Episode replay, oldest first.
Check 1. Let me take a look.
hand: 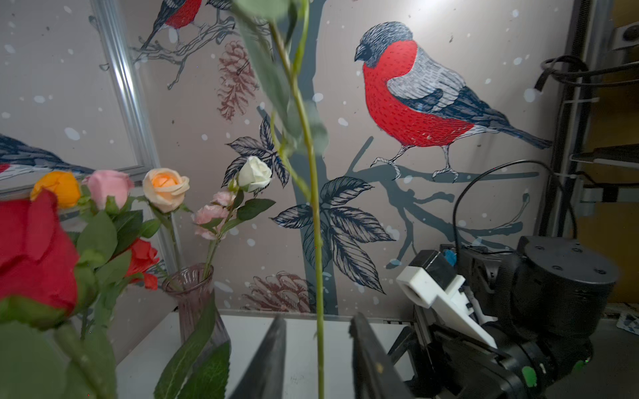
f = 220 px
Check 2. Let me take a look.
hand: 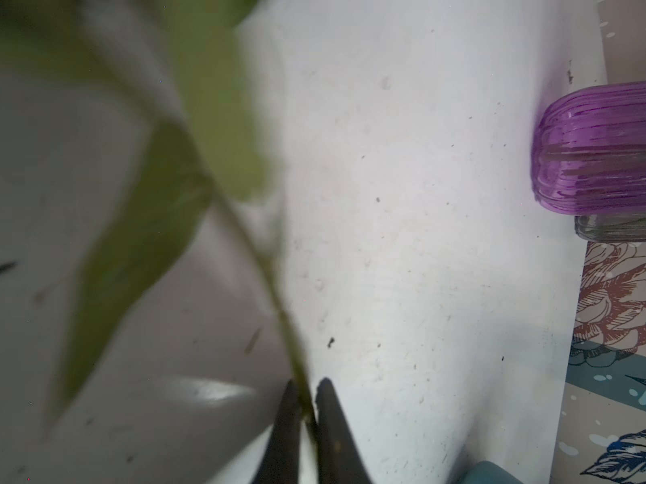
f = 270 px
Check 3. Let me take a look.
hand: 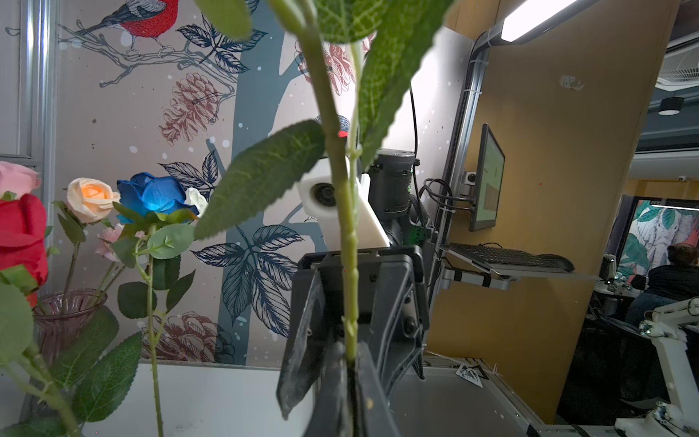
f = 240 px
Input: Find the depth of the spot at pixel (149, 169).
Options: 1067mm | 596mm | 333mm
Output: 596mm
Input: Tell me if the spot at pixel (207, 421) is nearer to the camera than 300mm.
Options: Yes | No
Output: No
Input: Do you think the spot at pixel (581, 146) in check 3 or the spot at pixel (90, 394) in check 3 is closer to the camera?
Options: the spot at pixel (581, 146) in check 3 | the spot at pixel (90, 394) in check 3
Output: the spot at pixel (90, 394) in check 3
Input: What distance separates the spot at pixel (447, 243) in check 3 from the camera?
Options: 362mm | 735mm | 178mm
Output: 735mm
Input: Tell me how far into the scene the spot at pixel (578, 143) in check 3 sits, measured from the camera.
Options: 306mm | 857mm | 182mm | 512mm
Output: 857mm
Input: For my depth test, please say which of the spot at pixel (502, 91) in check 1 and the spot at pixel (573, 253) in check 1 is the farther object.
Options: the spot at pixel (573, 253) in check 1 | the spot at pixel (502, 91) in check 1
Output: the spot at pixel (502, 91) in check 1
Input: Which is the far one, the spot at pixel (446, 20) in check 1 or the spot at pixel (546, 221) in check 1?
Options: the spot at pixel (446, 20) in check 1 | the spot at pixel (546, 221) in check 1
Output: the spot at pixel (546, 221) in check 1
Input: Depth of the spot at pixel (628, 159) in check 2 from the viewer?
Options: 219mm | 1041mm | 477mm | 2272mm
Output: 219mm
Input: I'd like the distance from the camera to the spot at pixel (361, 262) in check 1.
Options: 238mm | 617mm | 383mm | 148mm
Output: 617mm
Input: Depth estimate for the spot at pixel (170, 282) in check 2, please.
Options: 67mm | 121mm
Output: 67mm
